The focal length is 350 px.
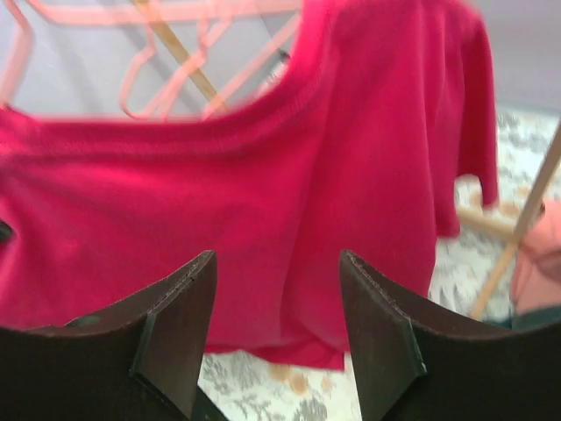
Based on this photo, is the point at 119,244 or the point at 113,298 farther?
the point at 113,298

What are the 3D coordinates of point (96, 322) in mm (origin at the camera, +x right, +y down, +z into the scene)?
(-39, 23, 72)

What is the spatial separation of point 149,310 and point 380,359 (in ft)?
0.195

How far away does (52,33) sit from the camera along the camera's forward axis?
58.5cm

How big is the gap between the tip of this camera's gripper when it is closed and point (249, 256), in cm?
12.8

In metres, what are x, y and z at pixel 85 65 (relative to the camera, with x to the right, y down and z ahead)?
(-0.368, -0.281, 0.642)

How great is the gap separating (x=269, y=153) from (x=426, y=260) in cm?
20.5

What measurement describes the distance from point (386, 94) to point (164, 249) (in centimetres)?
18.6

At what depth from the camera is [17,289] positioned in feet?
0.682

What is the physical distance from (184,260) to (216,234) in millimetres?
31

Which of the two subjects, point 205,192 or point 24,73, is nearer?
point 205,192

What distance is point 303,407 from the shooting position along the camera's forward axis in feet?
1.704

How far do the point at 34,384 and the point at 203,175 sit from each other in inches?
7.06

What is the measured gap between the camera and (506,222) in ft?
1.728

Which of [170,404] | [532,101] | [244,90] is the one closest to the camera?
[170,404]

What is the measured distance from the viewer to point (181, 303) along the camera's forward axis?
0.095 meters

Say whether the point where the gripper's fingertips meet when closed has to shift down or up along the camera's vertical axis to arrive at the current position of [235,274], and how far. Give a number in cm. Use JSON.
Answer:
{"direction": "down", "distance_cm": 3.1}

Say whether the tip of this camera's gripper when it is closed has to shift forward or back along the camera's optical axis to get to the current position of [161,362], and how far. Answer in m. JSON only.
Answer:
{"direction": "back", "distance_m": 0.068}

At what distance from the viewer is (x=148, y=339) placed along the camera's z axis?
73mm

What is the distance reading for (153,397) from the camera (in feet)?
0.252

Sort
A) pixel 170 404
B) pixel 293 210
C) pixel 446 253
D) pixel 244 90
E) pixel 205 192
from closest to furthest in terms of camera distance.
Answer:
pixel 170 404 → pixel 205 192 → pixel 293 210 → pixel 446 253 → pixel 244 90

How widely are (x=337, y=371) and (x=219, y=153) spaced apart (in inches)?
17.37

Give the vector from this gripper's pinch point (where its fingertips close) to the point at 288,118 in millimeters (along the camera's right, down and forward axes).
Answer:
(6, -72, 43)

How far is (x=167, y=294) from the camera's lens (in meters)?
0.093

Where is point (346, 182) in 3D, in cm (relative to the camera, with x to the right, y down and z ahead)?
(5.0, -2.4, 26.3)

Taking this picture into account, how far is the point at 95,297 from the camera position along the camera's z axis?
24.4cm
